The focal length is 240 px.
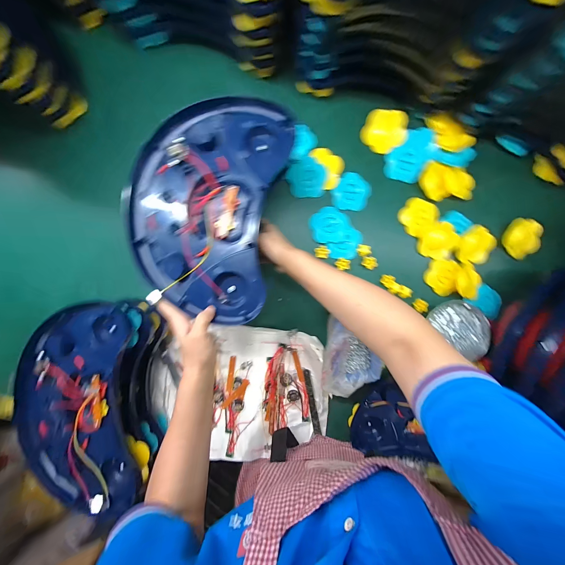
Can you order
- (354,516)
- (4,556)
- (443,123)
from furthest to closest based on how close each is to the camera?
(4,556) > (443,123) > (354,516)

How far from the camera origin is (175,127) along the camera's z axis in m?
0.360

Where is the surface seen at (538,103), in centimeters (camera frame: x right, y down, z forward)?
(49.4, -34.5, 45.8)

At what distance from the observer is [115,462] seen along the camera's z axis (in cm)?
40.8

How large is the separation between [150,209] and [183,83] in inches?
15.59

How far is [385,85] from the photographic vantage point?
0.473 meters

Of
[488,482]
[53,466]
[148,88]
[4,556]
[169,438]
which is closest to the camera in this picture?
[488,482]

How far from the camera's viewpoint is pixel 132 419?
43.2 cm

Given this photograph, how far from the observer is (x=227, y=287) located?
1.247 feet

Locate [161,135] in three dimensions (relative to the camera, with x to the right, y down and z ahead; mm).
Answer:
(-181, -219, 355)

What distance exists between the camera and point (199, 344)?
12.80 inches

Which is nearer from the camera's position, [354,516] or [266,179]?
[354,516]

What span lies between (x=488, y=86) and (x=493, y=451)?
55.2cm

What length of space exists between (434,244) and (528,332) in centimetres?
22.9

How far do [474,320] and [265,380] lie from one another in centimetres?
47.0

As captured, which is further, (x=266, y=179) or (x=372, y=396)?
(x=372, y=396)

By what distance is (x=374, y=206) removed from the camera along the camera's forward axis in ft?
1.932

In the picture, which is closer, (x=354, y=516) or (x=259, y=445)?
(x=354, y=516)

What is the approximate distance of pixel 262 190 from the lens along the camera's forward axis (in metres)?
0.369

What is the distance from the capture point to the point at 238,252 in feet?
1.207

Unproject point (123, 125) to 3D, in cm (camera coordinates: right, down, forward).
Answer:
(-37.4, -36.9, 55.9)

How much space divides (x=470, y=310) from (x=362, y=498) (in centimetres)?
45.6

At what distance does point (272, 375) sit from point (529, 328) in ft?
1.633
